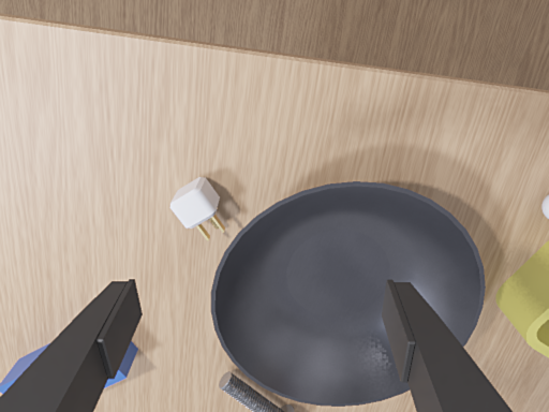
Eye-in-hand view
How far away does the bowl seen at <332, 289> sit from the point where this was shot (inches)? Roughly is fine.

13 in

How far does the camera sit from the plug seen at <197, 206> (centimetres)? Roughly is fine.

27 cm

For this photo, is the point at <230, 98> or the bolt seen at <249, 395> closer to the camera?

the point at <230, 98>

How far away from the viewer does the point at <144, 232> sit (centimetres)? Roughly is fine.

31 cm

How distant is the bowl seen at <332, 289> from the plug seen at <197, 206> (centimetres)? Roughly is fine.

13 cm

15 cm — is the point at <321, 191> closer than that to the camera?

no

